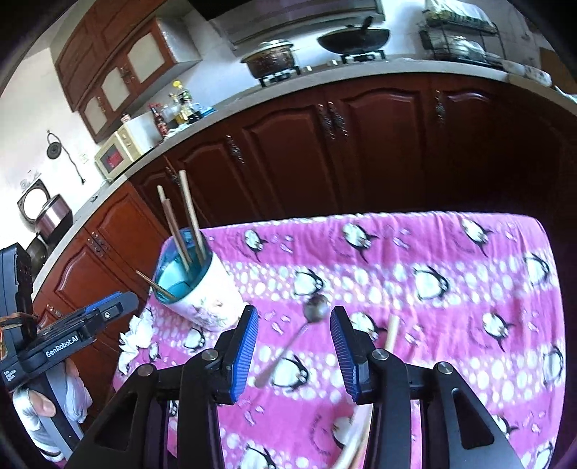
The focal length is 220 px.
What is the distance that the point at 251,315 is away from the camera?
0.110 m

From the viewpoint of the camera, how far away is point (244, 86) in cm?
106.0

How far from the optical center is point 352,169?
2.750 ft

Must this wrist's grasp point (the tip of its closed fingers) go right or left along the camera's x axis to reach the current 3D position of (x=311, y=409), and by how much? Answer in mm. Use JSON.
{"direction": "right", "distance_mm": 24}

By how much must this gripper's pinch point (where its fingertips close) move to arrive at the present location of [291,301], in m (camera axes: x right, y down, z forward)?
(0.000, 0.034, 0.216)

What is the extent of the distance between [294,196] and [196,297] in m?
0.803

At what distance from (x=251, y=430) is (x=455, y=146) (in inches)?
41.18

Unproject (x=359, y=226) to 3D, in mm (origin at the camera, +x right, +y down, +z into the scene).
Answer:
(105, -46, 328)

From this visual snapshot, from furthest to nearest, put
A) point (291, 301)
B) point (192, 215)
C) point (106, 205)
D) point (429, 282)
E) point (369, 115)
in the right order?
point (106, 205) → point (369, 115) → point (291, 301) → point (192, 215) → point (429, 282)

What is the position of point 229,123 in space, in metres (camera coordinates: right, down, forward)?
(-0.248, -0.540, 0.762)

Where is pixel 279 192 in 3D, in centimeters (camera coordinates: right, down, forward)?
(-5.3, -29.4, 99.6)

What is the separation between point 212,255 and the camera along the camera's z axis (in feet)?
1.003

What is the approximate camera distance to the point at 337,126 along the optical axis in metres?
0.714

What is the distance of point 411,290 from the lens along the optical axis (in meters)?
0.276

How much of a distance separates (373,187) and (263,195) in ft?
1.663

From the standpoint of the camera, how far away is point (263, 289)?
379 mm

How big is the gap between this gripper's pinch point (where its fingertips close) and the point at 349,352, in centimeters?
5.3

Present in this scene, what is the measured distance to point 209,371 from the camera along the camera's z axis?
68mm

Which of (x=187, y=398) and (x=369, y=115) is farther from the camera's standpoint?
(x=369, y=115)

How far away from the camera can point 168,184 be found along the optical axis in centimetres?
104.1

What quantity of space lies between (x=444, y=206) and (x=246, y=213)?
98.4 centimetres

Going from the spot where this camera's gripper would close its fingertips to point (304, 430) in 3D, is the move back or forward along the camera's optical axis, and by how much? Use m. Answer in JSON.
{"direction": "forward", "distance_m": 0.074}

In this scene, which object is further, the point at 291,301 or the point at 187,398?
the point at 291,301

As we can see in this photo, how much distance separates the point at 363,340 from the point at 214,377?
62 millimetres

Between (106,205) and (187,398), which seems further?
(106,205)

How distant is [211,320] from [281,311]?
0.110 metres

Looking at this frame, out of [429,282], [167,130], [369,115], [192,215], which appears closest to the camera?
[429,282]
